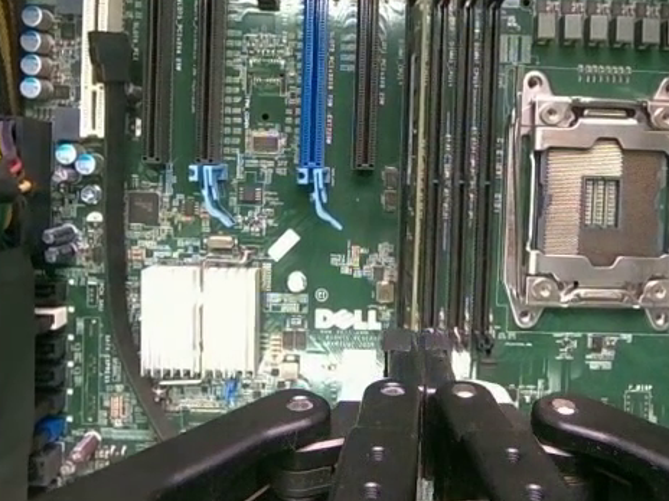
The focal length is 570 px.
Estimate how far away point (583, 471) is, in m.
0.095
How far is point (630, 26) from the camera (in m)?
0.221
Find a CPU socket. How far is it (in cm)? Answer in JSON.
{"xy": [600, 199], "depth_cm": 22.7}
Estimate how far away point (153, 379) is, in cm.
22.2
